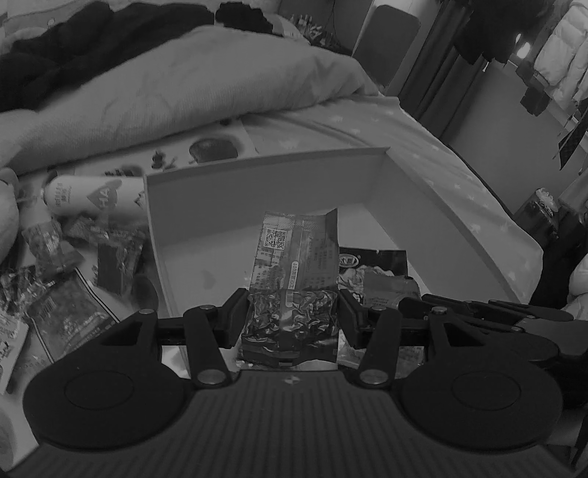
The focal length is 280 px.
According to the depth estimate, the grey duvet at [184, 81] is 0.440 m from the camera.
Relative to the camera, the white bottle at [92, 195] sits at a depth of 0.276 m.
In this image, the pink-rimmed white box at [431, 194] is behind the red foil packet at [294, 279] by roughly 0.179 m.
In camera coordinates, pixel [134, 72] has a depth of 0.425 m.
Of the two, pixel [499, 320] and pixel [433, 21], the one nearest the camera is pixel [499, 320].
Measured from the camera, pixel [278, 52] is 0.567 m away.
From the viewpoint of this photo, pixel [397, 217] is 0.400 m away.
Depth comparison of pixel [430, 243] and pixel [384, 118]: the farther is pixel [384, 118].
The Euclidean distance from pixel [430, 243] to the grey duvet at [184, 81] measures 0.510 m.
